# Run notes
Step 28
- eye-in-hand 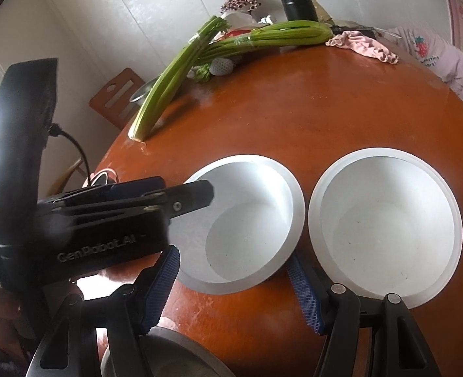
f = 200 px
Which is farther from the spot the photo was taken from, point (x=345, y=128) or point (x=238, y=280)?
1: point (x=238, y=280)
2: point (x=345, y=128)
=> 2: point (x=345, y=128)
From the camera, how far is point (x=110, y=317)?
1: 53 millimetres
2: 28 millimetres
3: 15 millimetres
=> 1: 53 millimetres
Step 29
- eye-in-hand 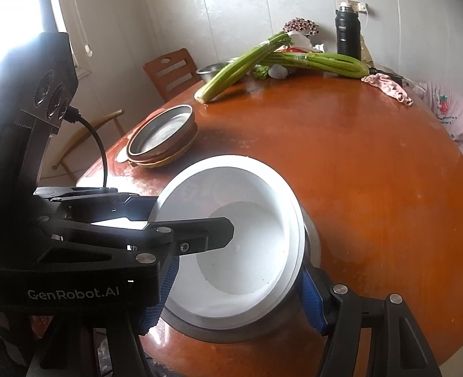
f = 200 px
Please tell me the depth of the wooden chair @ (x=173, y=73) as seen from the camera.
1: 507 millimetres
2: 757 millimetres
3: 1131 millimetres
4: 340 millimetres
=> 3: 1131 millimetres
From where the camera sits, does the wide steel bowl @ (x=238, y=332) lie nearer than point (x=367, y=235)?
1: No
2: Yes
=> 2: Yes
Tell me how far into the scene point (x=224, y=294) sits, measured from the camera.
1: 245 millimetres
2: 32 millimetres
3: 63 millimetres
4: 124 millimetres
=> 4: 124 millimetres
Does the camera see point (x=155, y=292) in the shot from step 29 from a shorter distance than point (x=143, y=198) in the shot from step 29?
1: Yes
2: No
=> 1: Yes
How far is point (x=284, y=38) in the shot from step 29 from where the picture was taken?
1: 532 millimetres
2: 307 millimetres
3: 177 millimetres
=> 1: 532 millimetres
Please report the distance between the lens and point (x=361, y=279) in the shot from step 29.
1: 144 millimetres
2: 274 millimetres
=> 1: 144 millimetres
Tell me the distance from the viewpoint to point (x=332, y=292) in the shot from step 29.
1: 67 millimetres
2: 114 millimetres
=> 1: 67 millimetres
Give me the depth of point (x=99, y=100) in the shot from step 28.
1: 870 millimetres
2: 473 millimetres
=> 1: 870 millimetres
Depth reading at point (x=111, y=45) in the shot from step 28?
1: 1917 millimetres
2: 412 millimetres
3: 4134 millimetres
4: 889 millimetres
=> 4: 889 millimetres
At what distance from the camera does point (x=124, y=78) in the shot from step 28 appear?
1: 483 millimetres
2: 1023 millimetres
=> 2: 1023 millimetres
